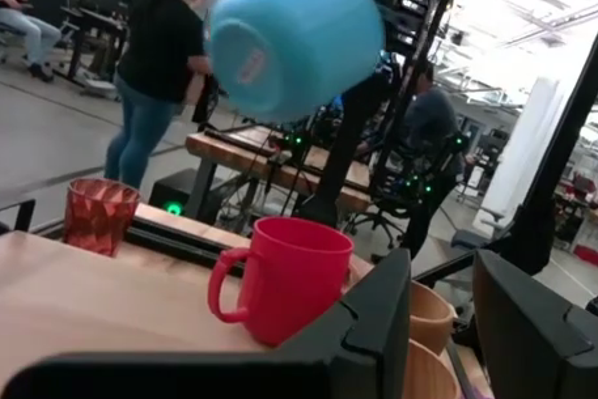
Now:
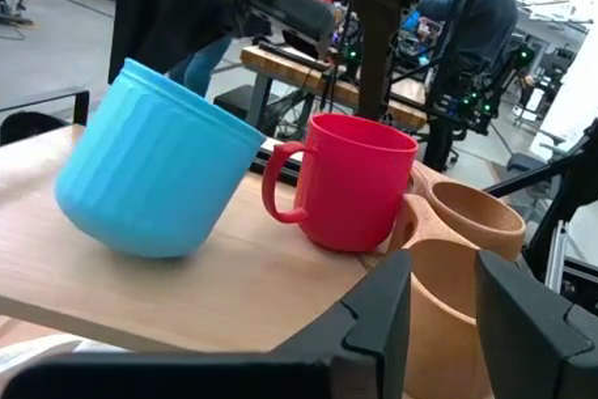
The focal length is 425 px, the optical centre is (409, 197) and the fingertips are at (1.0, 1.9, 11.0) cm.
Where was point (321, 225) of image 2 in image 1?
[264, 324]
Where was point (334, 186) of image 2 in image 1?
[277, 288]
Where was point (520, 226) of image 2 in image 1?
[448, 314]
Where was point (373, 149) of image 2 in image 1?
[315, 253]
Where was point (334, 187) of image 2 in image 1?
[277, 290]
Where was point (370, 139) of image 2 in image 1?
[313, 242]
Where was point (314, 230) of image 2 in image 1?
[257, 329]
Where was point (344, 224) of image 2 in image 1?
[286, 322]
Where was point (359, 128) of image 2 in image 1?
[302, 232]
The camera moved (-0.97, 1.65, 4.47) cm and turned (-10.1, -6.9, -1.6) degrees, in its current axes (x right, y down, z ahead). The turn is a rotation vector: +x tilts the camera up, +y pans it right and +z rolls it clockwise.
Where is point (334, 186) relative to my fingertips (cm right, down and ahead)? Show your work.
Match in image 1: (277, 288)
Lens distortion: small, but there's too little parallax to triangulate reliably
Depth: about 30.5 cm
Right of the camera = (x - centre x) * depth / focal length = (334 - 409) * 30.5 / 425 = -5.4 cm
Down from the camera = (y - centre y) * depth / focal length = (186 - 197) * 30.5 / 425 = -0.8 cm
From the fingertips = (right, down, depth) - fingertips = (-5.4, -0.8, 30.5) - (1.0, 1.9, 11.0) = (-6.4, -2.7, 19.5) cm
If I closed now, would that point be between the fingertips? no
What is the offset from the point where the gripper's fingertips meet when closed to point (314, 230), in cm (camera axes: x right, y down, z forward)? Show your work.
Match in image 1: (257, 329)
Lens distortion: small, but there's too little parallax to triangulate reliably
Depth: about 32.3 cm
Right of the camera = (x - centre x) * depth / focal length = (314 - 409) * 32.3 / 425 = -7.2 cm
Down from the camera = (y - centre y) * depth / focal length = (230 - 197) * 32.3 / 425 = 2.5 cm
From the fingertips = (right, down, depth) - fingertips = (-7.2, 2.5, 32.3) - (1.0, 1.9, 11.0) = (-8.2, 0.6, 21.3) cm
If I closed now, would that point be between the fingertips? no
